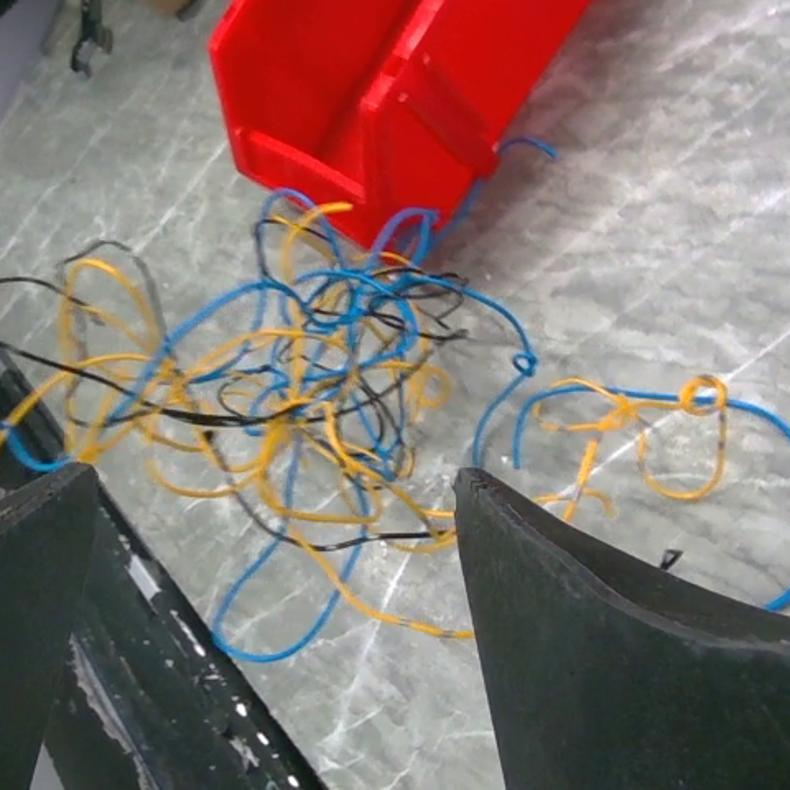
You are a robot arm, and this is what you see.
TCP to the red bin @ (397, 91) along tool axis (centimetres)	15
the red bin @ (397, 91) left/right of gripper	right
